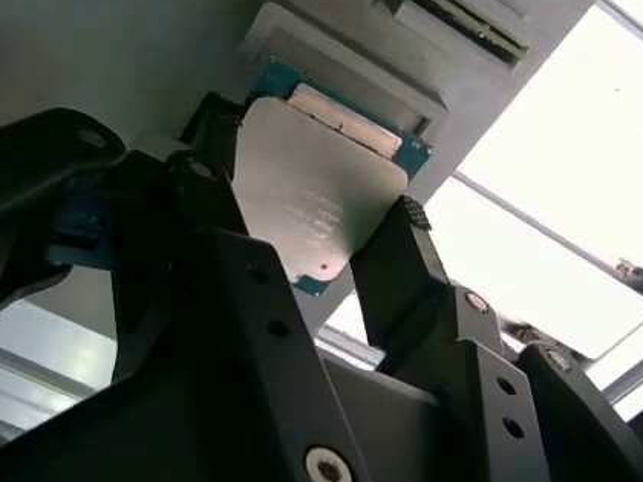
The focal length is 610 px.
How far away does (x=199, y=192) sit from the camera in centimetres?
10.4

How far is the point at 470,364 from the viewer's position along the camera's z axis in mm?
102

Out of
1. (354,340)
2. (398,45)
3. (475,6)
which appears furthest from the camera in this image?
(354,340)

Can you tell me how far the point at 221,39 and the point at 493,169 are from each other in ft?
0.304

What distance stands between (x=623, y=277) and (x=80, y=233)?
19.0 cm

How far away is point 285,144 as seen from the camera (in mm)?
141

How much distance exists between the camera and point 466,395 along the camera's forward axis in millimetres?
95

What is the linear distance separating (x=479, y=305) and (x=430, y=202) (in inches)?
2.97

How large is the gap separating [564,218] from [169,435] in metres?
0.170

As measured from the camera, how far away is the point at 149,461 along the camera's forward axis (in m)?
0.065

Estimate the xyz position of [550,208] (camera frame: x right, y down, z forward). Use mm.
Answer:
(74, -11, 203)

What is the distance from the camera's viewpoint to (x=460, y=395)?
9.7 cm

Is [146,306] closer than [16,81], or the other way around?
[146,306]

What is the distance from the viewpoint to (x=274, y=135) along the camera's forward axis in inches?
5.48

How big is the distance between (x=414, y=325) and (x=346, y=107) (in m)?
0.051

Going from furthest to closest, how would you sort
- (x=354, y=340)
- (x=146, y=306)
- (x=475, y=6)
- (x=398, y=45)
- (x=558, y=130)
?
(x=354, y=340) > (x=558, y=130) > (x=398, y=45) > (x=475, y=6) > (x=146, y=306)

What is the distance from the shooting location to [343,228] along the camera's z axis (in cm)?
15.5

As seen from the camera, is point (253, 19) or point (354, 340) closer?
point (253, 19)

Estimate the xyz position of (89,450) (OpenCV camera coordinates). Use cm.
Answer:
(-2.4, 2.2, 6.2)

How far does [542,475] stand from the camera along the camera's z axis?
0.085 m

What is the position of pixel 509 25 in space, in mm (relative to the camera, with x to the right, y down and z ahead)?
(43, -49, 139)

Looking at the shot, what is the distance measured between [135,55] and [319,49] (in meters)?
0.051

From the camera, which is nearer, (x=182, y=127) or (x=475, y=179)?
(x=182, y=127)
